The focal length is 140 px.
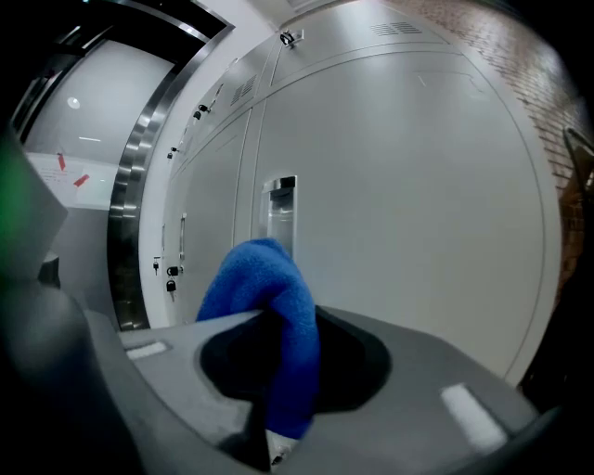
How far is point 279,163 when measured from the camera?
130 mm

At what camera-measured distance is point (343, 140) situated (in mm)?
97

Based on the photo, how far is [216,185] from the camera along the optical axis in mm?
196

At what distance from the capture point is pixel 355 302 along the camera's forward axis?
90mm

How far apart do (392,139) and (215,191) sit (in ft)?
0.751

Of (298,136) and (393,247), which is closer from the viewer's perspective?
(393,247)

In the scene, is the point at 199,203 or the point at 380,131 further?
the point at 199,203

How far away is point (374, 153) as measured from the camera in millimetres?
86

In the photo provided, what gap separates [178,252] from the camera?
295mm

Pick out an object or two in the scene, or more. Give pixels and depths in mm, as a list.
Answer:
- handle (279, 209): 127 mm
- cloth (296, 327): 77 mm

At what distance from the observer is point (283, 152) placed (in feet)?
0.421

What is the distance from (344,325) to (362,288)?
0.098 feet

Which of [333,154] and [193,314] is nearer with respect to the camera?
[333,154]

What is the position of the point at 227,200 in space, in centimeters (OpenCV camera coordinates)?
(-9.4, -4.8, 17.4)

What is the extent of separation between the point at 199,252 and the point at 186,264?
0.297ft

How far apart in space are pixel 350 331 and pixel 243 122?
0.907 ft

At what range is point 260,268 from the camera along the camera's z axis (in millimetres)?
88

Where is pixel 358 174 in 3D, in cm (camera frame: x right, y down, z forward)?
(4.4, -4.5, 9.2)
